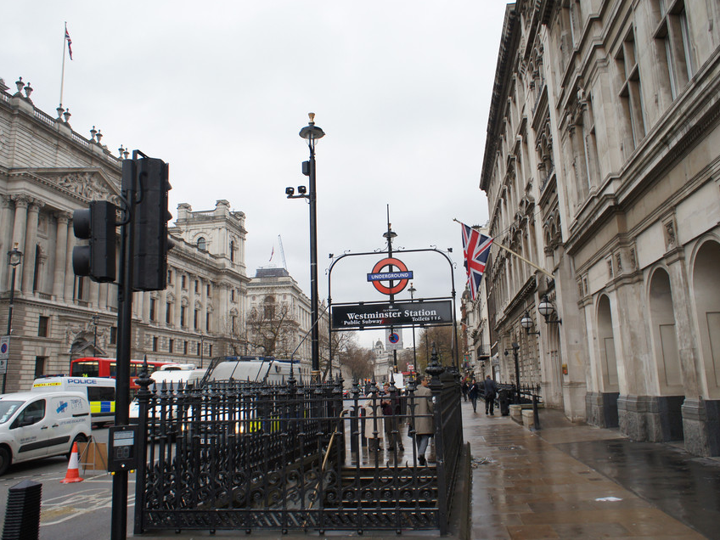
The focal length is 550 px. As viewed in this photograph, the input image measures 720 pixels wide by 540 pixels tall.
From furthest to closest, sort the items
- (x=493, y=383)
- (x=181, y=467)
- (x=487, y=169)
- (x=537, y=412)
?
(x=487, y=169) > (x=493, y=383) > (x=537, y=412) > (x=181, y=467)

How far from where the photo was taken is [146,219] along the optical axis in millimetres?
5220

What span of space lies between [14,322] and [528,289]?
41.8 metres

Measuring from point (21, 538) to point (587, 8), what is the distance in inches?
702

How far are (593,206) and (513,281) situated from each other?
19.5 m

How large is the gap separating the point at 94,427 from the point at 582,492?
28.9 meters

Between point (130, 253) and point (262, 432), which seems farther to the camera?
point (262, 432)

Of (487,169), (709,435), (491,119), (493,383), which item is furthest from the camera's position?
(487,169)

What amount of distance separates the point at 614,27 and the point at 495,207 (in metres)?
29.2

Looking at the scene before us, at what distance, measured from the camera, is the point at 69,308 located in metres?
52.9

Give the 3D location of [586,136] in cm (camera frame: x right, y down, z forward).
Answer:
(713, -421, 1705)

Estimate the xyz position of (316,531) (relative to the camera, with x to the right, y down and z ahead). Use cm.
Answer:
(-42, 254, 538)

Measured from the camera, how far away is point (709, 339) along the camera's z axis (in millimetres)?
10487

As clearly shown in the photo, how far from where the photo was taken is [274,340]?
1844 inches

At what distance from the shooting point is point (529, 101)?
85.7 ft

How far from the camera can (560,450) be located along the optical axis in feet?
42.0

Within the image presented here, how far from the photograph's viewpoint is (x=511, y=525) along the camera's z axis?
664 cm

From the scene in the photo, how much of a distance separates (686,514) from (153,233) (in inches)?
270

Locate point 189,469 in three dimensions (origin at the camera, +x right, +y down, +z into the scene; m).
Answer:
(-1.83, 2.15, 6.02)

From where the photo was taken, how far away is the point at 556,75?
20459 mm

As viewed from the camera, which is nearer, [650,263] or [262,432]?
[262,432]

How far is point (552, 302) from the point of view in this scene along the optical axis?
22.6m

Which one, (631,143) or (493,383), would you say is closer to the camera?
(631,143)
